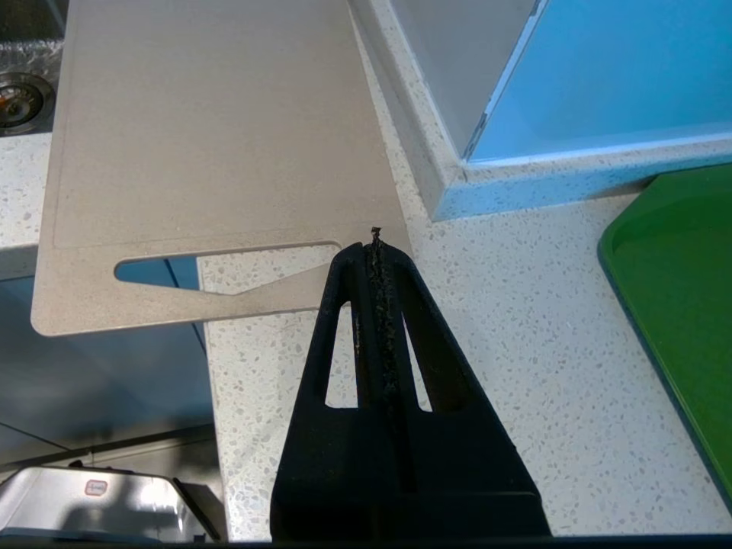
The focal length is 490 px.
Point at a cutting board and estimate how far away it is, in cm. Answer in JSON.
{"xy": [218, 153], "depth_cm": 34.5}
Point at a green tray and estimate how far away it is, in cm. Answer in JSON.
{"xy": [706, 242], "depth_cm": 34.9}
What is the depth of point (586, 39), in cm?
23.2
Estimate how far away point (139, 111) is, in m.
0.358
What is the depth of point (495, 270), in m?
0.323
